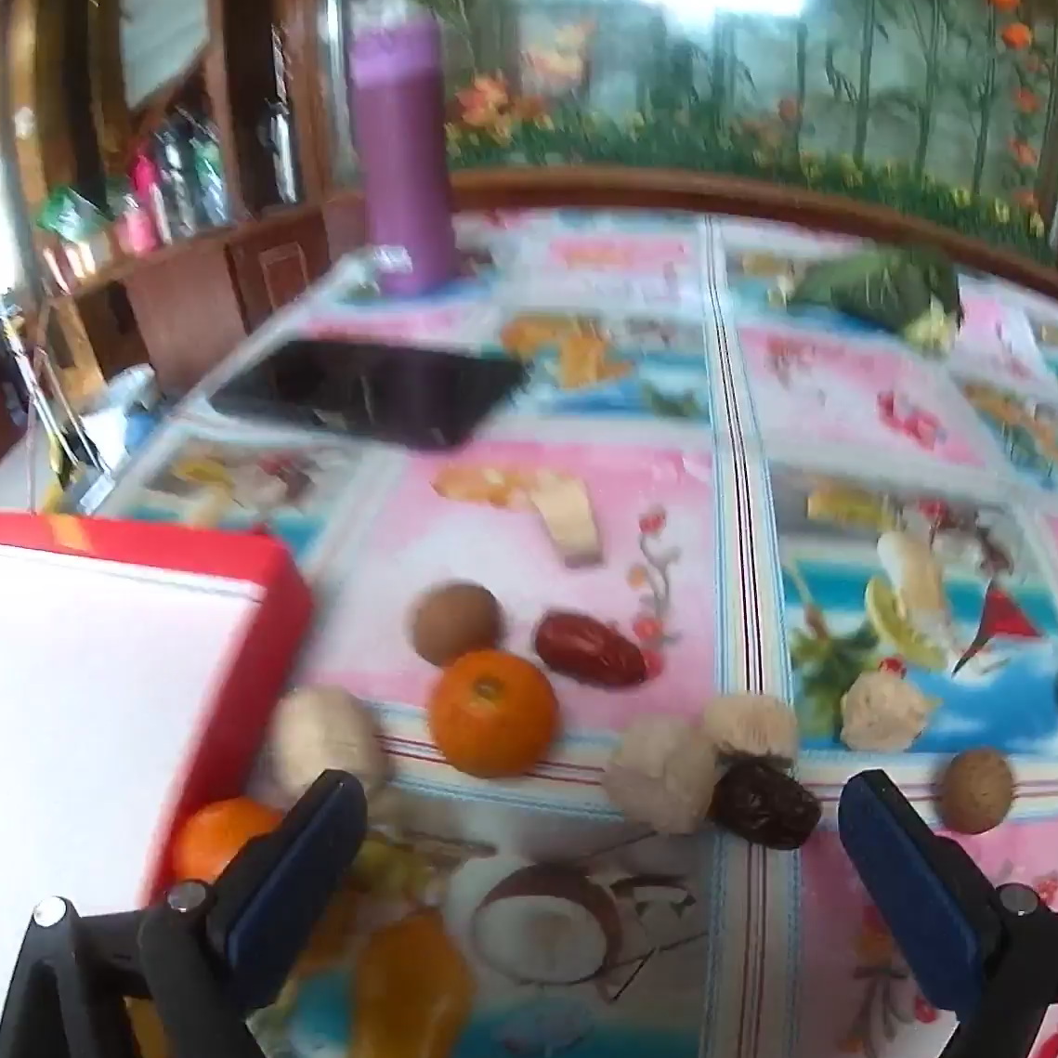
1. Which direction, right or left as seen by the camera, moves the tall purple plastic flask at (411,198) horizontally farther from the beige chunk at (663,772)?
A) right
B) left
B) left
2. Suppose the tall purple plastic flask at (411,198) stays put and the beige chunk at (663,772) is blown toward it. Would the beige chunk at (663,772) drift to the right in the photo?
A) yes
B) no
B) no
